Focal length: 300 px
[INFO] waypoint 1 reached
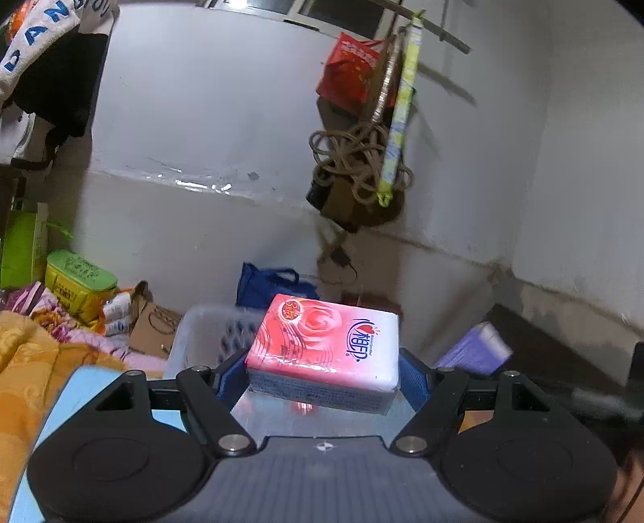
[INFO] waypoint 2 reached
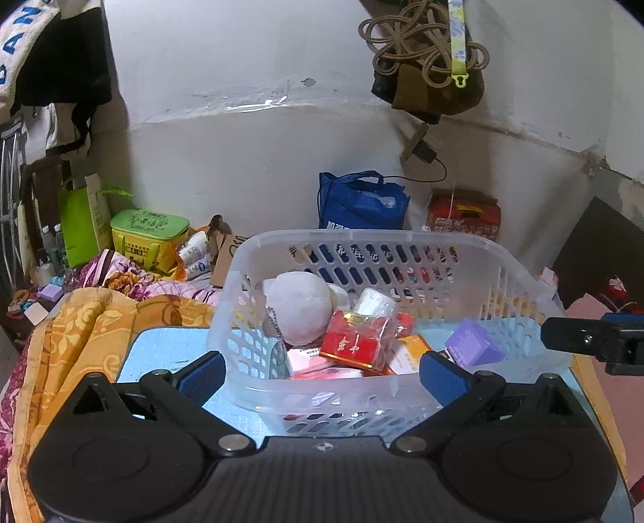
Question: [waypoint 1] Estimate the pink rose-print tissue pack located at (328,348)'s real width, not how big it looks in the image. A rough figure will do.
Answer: Looks like 66 mm.

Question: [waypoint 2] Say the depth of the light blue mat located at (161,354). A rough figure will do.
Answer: Around 316 mm.

